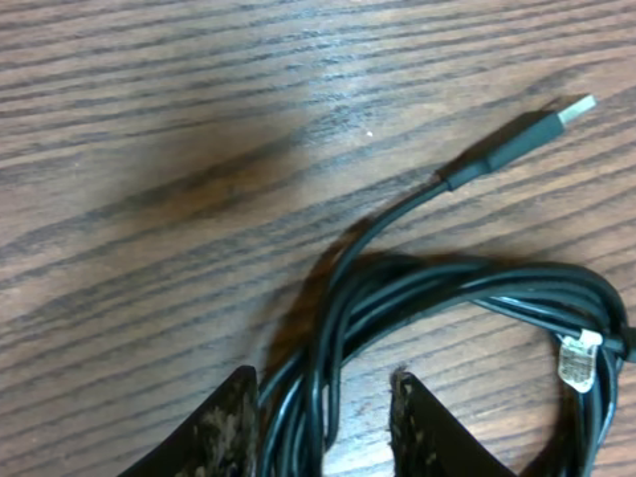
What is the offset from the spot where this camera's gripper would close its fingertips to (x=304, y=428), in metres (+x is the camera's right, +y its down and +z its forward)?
(-0.006, 0.026, 0.041)

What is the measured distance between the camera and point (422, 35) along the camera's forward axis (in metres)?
0.13

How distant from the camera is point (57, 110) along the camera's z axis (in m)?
0.12

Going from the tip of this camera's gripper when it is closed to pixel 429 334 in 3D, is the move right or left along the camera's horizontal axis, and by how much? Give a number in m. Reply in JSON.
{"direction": "right", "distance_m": 0.037}

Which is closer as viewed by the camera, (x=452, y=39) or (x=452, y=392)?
(x=452, y=39)

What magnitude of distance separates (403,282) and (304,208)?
0.04 meters

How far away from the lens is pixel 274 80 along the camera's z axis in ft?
0.41

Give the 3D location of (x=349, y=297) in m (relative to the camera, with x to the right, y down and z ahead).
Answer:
(0.010, 0.018, 0.133)

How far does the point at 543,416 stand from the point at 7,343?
7.45 inches

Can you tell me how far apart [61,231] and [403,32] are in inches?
4.60

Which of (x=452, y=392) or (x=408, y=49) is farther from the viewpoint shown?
(x=452, y=392)

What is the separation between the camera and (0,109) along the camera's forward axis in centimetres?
11.9

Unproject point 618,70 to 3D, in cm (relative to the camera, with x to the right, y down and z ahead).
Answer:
(9.9, -5.5, 13.8)

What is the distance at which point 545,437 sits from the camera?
0.17 meters

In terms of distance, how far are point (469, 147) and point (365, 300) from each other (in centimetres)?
5.9

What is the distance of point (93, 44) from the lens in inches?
4.66

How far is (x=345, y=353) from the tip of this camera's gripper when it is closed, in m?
0.04

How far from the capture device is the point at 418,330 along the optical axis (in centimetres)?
14.9

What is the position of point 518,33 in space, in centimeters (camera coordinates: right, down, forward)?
(6.3, -6.4, 13.1)

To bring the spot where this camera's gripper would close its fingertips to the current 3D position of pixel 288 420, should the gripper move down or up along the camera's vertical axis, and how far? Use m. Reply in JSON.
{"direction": "down", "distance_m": 0.024}

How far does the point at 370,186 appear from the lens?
0.14 meters

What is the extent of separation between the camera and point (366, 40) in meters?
0.13

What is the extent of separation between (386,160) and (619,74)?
84mm

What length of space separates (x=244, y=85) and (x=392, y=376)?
0.11 metres
